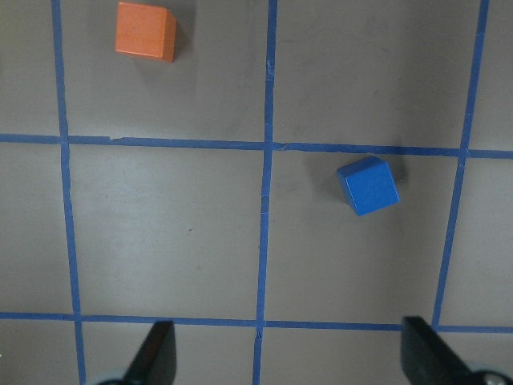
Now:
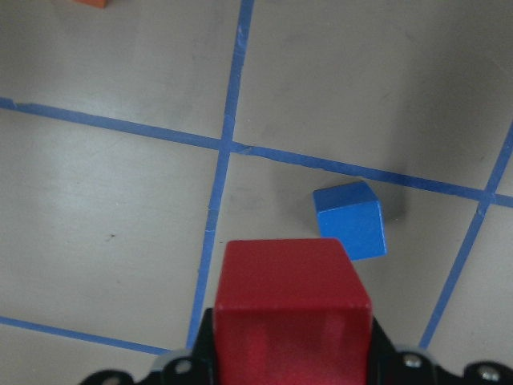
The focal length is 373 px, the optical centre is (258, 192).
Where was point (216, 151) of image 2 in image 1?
[262, 151]
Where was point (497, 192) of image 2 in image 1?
[469, 148]
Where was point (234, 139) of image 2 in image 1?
[274, 140]
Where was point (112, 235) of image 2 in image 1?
[190, 229]
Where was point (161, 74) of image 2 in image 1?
[217, 102]
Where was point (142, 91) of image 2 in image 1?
[204, 116]
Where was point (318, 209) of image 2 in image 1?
[345, 176]
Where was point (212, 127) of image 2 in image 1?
[257, 134]
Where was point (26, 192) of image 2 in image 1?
[121, 206]
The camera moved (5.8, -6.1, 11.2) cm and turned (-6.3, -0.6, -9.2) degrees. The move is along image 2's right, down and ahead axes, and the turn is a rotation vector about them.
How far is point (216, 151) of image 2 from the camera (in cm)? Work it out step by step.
Same point in image 1: (262, 151)
Lens distortion: small
Corrected for the turn = (262, 151) rotated by (6.3, 0.6, 9.2) degrees = (276, 110)
Disparity in x = 276 - 216 = 60 px
Pixels from centre = 276 - 258 = 18 px
Depth = (focal length × move right - pixels from centre × move ahead) / disparity = (373 × 5.8 - 18 × 11.2) / 60 = (2163.4 - 201.6) / 60 = 1961.8 / 60 = 32.7 cm
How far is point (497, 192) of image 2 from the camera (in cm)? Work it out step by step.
Same point in image 1: (469, 148)
Lens distortion: small
Corrected for the turn = (469, 148) rotated by (6.3, 0.6, 9.2) degrees = (485, 141)
Disparity in y = 141 - 192 = -51 px
Pixels from centre = 141 - 192 = -51 px
Depth = (focal length × move down - pixels from centre × move ahead) / disparity = (373 × (-6.1) - (-51) × 11.2) / (-51) = (-2275.3 - (-571.2)) / (-51) = -1704.1 / (-51) = 33.4 cm
